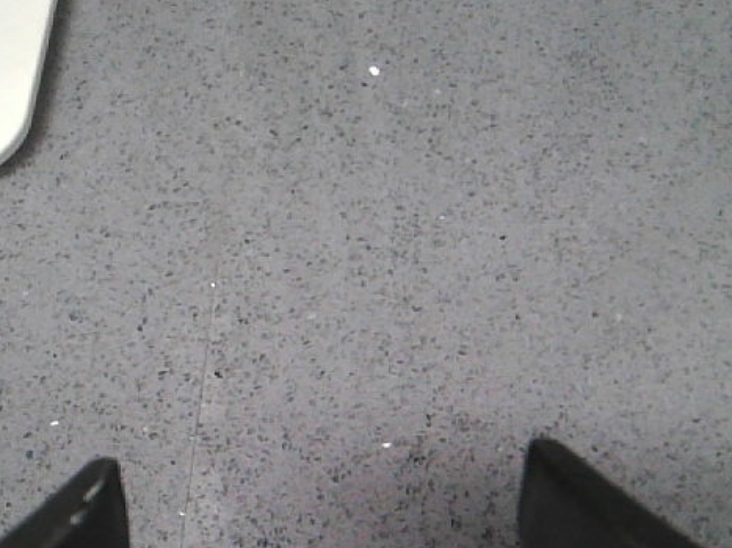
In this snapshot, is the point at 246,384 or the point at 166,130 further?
the point at 166,130

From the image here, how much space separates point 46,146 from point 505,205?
0.679ft

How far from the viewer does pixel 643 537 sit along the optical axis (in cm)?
8.6

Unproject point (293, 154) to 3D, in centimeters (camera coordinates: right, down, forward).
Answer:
(-3.2, -5.3, 34.3)

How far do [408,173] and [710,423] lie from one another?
0.505 feet

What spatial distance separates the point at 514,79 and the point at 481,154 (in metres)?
0.04

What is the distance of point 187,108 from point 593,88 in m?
0.18

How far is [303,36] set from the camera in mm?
375

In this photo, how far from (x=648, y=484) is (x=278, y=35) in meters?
0.26

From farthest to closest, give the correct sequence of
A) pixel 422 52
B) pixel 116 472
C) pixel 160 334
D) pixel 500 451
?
pixel 422 52 → pixel 160 334 → pixel 500 451 → pixel 116 472

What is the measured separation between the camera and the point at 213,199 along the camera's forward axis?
13.08 inches

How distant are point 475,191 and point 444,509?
13.5 cm

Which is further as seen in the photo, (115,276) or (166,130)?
(166,130)

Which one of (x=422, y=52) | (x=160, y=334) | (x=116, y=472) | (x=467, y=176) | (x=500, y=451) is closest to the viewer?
(x=116, y=472)

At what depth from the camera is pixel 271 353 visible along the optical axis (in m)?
0.30

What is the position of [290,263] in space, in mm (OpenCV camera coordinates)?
(-31, -4, 318)

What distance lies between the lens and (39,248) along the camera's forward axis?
321 millimetres

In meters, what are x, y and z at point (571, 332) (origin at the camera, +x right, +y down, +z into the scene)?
(0.080, 0.023, 0.303)

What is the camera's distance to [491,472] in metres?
0.28

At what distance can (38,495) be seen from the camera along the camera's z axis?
0.27m

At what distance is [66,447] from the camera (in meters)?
0.28

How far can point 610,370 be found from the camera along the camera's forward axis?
29.6 cm

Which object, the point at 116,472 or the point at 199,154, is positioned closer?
the point at 116,472
